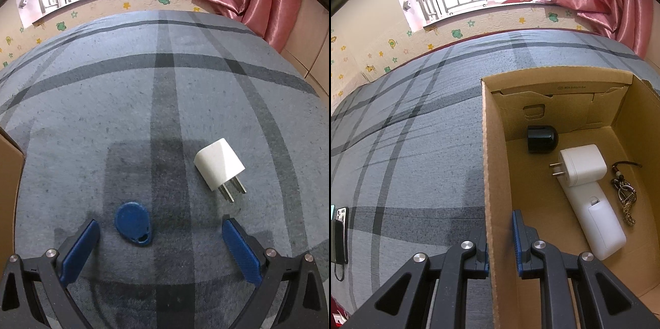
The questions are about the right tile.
sensor-to-cardboard box located at [488, 177] distance (cm) = 9
depth order point [451, 150] vs the white charger located at [583, 165] - farther = point [451, 150]
3D distance between the black rounded cap located at [542, 142] and the cardboard box located at [488, 177] (cm) = 13
the black rounded cap located at [542, 142] distance to camera (cm) = 20
straight-line distance the keychain located at [624, 195] to the white remote located at [595, 217] (cm) = 7
straight-line distance the white charger located at [583, 165] to point [624, 115] (cm) = 14
